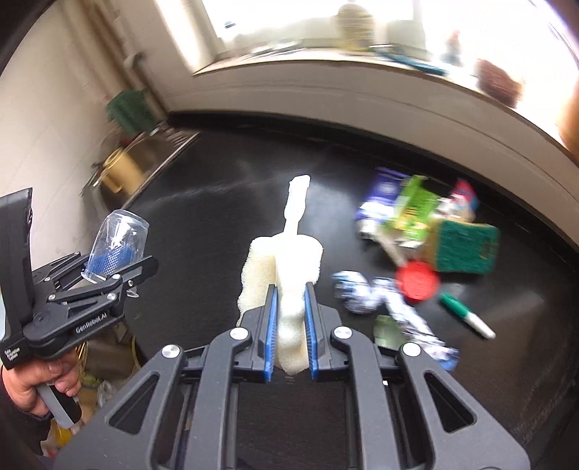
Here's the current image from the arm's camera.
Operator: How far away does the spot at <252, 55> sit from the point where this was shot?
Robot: 35 cm
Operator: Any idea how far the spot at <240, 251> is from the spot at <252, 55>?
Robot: 41 cm
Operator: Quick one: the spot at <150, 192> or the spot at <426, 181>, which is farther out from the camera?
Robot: The spot at <150, 192>
